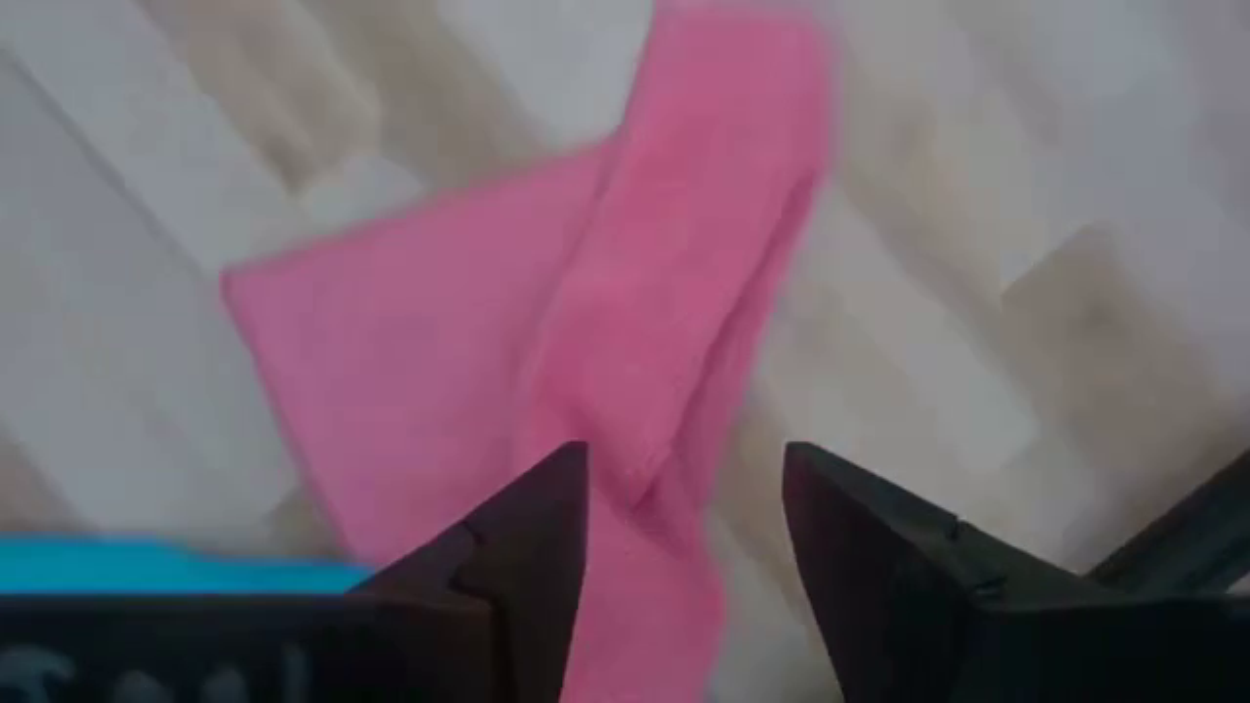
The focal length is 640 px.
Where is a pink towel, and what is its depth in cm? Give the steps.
Pixel: (522, 319)
Opposite edges: (258, 263), (744, 372)
Apparent size = √((744 - 258)² + (372 - 263)²) = 498 px
Actual size ≈ 17.6 cm
Distance from the camera = focal length · actual size / apparent size = 640 · 17.6 / 498 = 22.6 cm
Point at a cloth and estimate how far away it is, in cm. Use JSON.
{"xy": [49, 565], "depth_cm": 22.4}
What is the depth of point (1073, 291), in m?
0.231
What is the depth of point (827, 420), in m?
0.233
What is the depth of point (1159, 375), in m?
0.234
